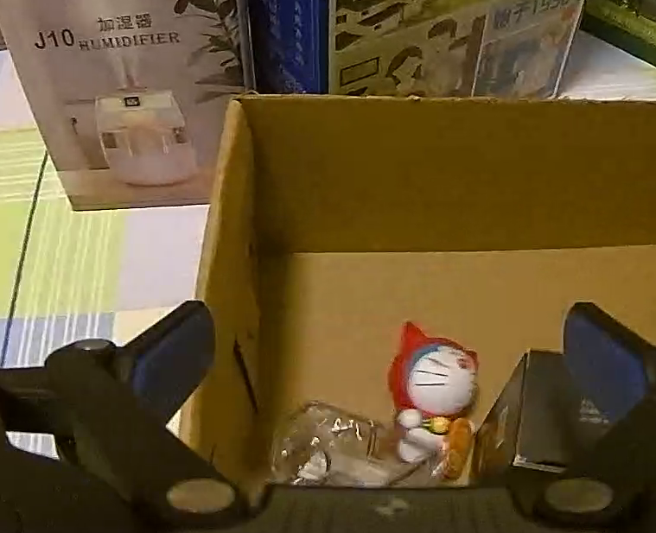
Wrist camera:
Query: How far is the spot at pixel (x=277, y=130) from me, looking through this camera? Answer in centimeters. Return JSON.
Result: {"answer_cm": 31.1}
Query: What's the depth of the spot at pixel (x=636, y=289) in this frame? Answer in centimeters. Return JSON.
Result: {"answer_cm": 38.2}
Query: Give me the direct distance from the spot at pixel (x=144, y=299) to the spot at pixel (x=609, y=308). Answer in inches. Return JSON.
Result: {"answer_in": 11.3}
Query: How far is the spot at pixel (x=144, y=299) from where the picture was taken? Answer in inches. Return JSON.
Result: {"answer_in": 15.2}
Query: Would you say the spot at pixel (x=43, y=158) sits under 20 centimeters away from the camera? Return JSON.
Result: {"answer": false}
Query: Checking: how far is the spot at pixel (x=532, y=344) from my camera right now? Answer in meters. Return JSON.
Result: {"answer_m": 0.366}
